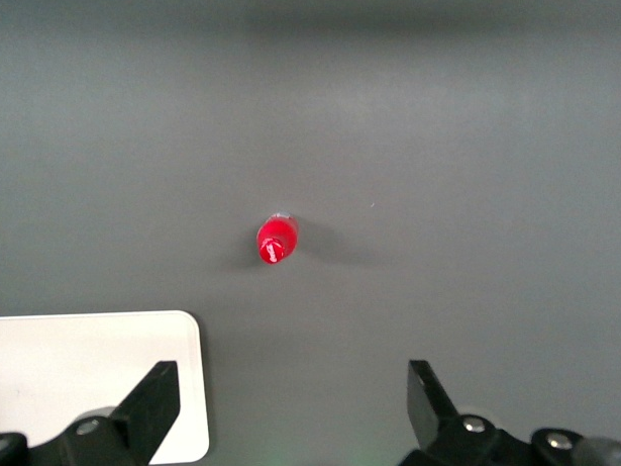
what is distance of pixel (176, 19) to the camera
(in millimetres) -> Approximately 560 mm.
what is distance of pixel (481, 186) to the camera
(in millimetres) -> Approximately 610 mm.
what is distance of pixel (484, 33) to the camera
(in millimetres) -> Approximately 571 mm.
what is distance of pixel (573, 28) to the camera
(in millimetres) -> Approximately 573 mm.
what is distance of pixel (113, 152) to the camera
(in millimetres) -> Approximately 589 mm.
